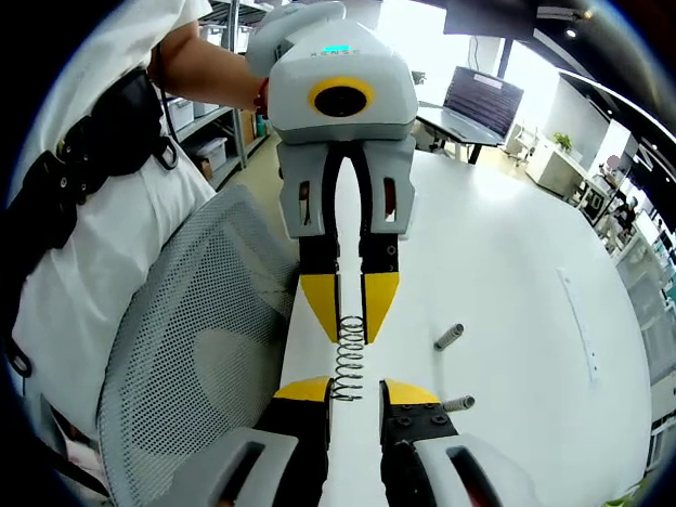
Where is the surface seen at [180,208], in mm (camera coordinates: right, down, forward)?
(-152, -46, 182)

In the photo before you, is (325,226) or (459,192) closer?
(325,226)

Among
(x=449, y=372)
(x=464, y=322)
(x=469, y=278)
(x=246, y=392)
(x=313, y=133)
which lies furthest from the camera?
(x=469, y=278)

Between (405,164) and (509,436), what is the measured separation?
345 mm

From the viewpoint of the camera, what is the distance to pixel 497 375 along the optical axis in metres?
0.22

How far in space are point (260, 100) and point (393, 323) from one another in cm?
29.3

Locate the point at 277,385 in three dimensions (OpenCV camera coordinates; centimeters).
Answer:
(-7.7, 16.1, 24.4)

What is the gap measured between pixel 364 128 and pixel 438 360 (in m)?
0.27

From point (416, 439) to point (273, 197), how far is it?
170.4 centimetres

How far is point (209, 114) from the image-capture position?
1.25 meters

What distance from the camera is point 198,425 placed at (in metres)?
0.14

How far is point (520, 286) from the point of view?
32.5 centimetres

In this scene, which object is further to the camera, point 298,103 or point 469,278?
point 469,278

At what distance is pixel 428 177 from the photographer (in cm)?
53.6

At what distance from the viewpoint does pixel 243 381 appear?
0.22 metres

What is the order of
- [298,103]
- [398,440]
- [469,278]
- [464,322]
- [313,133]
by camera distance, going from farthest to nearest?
[469,278]
[464,322]
[313,133]
[298,103]
[398,440]

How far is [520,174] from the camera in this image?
256.3 cm

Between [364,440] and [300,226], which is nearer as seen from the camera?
[300,226]

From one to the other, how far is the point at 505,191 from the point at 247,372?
780 millimetres

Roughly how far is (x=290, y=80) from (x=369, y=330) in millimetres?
143

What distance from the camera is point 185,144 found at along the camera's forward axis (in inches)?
55.86

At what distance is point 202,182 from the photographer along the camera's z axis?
228 mm

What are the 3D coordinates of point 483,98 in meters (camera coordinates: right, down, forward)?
(0.522, -0.596, 0.579)
